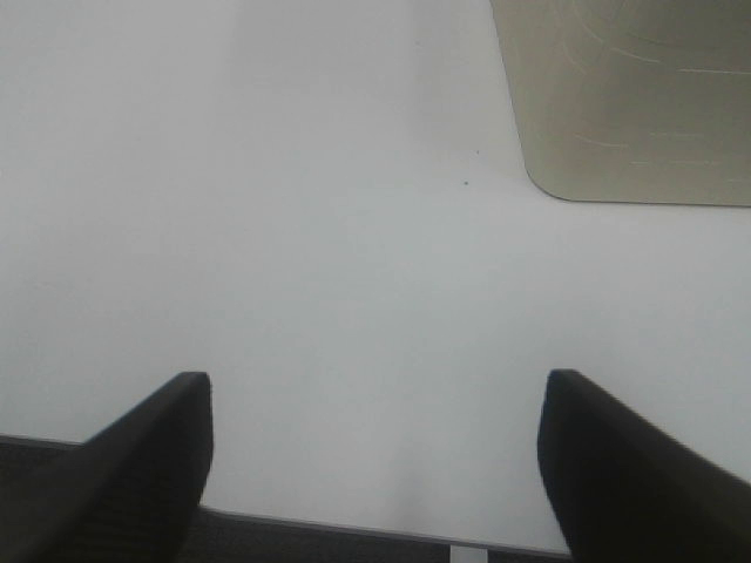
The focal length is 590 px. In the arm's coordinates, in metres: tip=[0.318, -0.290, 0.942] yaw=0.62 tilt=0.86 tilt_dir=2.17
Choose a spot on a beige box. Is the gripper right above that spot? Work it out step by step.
Beige box: pixel (634, 94)
Going straight down, the gripper lands at: (358, 515)
Error right in the image ≈ 0.154 m
Error up in the image ≈ 0.213 m
Image right, in the arm's axes = (cos(yaw), sin(yaw)) = (cos(0.62), sin(0.62)) = (0.814, 0.581)
Image up, in the arm's axes = (-sin(yaw), cos(yaw)) = (-0.581, 0.814)
Move = error right × image right + error up × image up = 0.154 × (0.814, 0.581) + 0.213 × (-0.581, 0.814) = (0.002, 0.263) m
Target = tip + move = (0.318, -0.290) + (0.002, 0.263) = (0.320, -0.027) m
Length of the move = √(0.002² + 0.263²) = 0.263 m
Lined up (within 0.02 m)? 0.263 ≥ 0.02, so no
